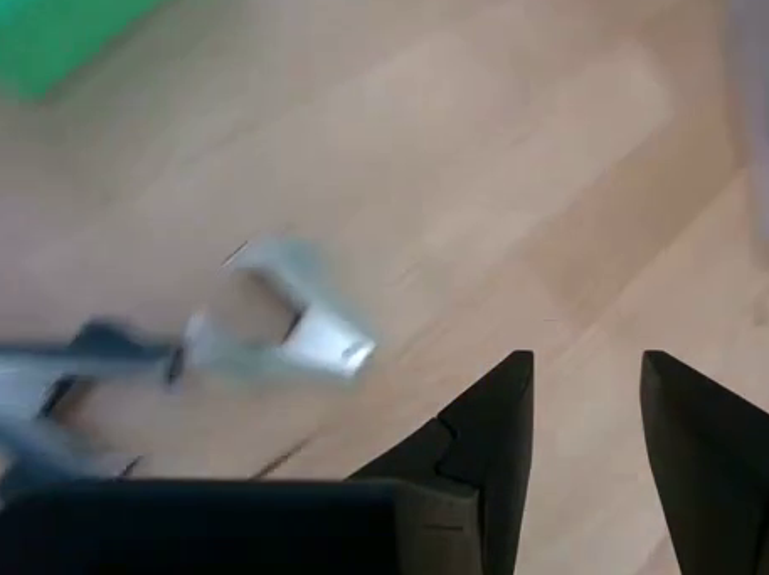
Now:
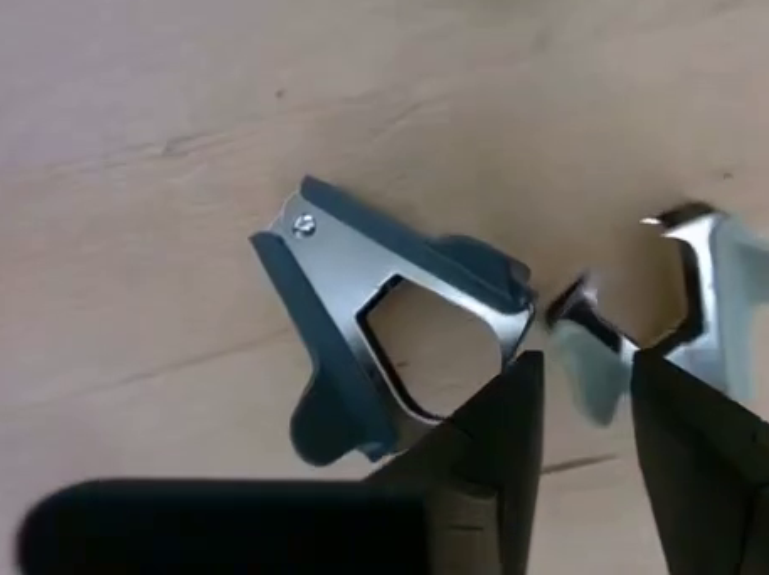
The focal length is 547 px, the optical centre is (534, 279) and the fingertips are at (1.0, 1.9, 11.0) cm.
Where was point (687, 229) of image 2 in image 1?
[252, 258]
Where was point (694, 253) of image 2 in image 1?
[267, 270]
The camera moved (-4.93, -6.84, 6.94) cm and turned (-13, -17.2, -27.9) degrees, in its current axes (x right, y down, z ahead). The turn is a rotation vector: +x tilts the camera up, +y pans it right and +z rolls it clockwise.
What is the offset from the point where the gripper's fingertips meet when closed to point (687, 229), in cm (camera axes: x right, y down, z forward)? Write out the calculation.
In image 1: (252, 258)
Lens distortion: small
Corrected for the turn = (252, 258) rotated by (13, 17.2, 27.9) degrees = (491, 54)
Parallax in x = 491 - 687 = -196 px
Pixels from centre = 491 - 534 = -43 px
Depth = (focal length × move right - pixels from centre × move ahead) / parallax = (547 × (-4.93) - (-43) × 6.94) / (-196) = (-2696.71 - (-298.42)) / (-196) = -2398.29 / (-196) = 12.2 cm
Right of the camera = (x - centre x) × depth / focal length = (687 - 534) × 12.2 / 547 = 3.4 cm
Down from the camera = (y - centre y) × depth / focal length = (229 - 279) × 12.2 / 547 = -1.1 cm
Offset = (right, down, depth) - fingertips = (3.4, -1.1, 12.2) - (1.0, 1.9, 11.0) = (2.4, -3.0, 1.2) cm
If I closed now, would that point be between the fingertips? no
